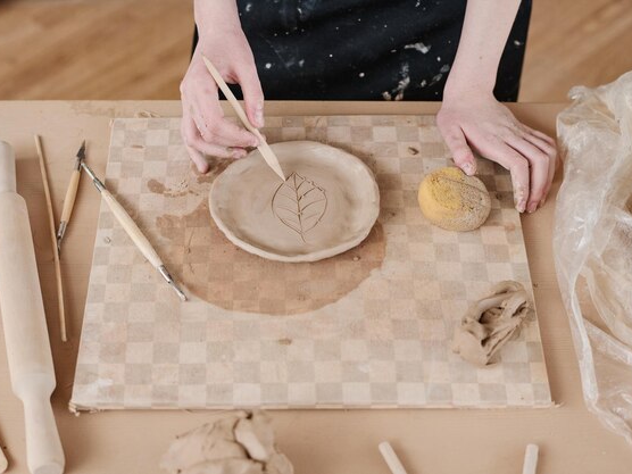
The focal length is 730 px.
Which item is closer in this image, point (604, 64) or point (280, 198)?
point (280, 198)

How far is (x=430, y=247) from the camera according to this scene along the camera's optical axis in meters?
1.10

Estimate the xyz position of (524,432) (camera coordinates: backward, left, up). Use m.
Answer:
(-0.96, -0.27, -0.25)

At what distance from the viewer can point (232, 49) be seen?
4.14 feet

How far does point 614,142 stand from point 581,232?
0.19 metres

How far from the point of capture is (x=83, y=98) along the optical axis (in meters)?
2.35

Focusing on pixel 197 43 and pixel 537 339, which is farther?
pixel 197 43

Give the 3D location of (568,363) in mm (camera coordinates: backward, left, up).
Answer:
(-1020, -351, -175)

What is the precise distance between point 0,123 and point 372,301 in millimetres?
706

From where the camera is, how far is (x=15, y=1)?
103 inches

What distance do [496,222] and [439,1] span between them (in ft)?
1.79

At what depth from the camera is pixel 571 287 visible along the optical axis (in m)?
1.05

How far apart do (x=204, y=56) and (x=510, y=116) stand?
0.52 metres

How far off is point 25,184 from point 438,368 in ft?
2.32

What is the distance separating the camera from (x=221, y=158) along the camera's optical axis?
1196 millimetres

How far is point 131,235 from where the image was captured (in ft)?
3.54

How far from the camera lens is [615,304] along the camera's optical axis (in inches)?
41.4

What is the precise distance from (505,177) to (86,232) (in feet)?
2.20

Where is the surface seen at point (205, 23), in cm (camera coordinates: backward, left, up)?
(-130, 20, 38)

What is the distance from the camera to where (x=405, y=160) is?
1.21 meters

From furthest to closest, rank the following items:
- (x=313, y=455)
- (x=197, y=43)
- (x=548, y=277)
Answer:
1. (x=197, y=43)
2. (x=548, y=277)
3. (x=313, y=455)

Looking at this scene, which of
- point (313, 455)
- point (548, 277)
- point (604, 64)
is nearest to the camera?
point (313, 455)
